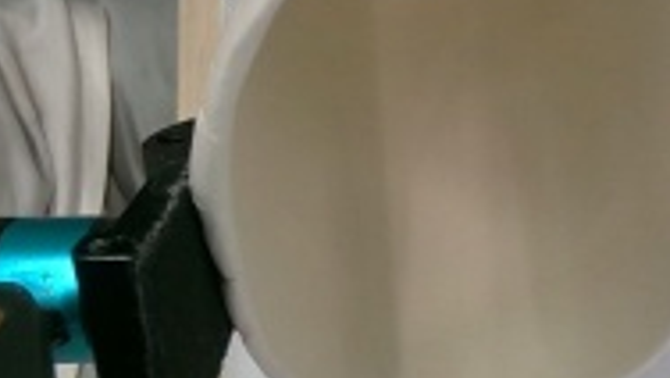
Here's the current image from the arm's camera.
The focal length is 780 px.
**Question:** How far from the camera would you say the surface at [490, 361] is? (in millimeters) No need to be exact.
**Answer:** about 115 mm

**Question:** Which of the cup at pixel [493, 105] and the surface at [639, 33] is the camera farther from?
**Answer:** the cup at pixel [493, 105]

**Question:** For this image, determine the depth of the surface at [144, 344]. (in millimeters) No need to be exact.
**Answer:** about 78 mm

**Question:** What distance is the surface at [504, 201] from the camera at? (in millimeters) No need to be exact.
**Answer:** about 125 mm

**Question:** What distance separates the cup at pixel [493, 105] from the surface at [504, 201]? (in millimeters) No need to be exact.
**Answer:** about 17 mm

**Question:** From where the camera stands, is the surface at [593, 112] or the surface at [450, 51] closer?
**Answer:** the surface at [593, 112]

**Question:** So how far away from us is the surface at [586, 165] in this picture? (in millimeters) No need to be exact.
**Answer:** about 114 mm

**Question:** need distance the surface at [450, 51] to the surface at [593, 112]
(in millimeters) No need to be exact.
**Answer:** about 35 mm

